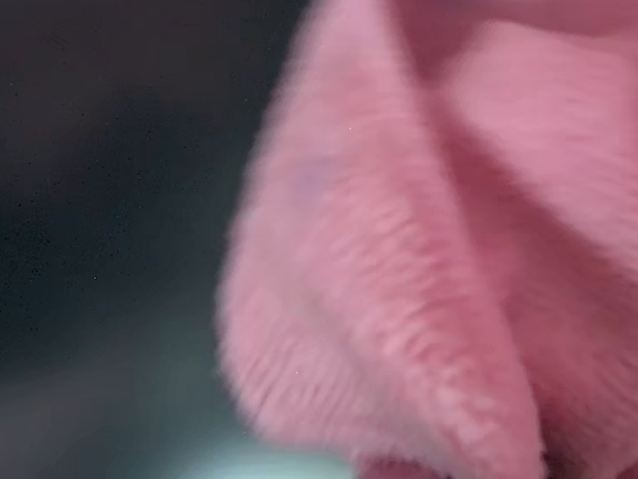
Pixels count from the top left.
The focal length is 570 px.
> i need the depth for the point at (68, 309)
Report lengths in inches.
roughly 5.9 inches
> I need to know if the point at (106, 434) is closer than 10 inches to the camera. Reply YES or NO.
YES
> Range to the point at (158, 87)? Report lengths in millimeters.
roughly 138 millimeters
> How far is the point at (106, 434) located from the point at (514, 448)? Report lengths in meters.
roughly 0.099 meters
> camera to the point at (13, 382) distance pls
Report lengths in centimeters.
roughly 15.5 centimeters
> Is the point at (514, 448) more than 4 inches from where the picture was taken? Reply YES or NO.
NO
